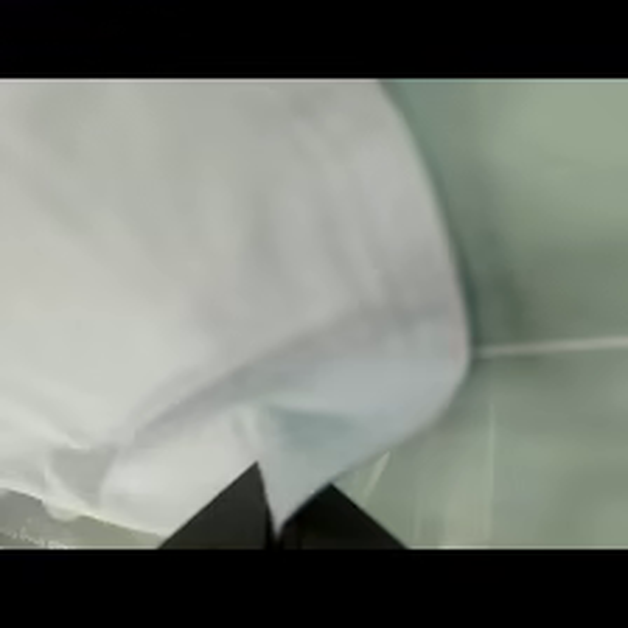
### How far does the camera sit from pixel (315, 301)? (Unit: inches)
7.1 inches

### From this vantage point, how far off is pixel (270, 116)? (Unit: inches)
6.0 inches

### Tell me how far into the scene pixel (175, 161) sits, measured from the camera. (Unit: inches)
7.0 inches

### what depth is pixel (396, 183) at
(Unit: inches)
5.7 inches

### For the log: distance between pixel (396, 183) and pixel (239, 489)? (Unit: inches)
3.3 inches

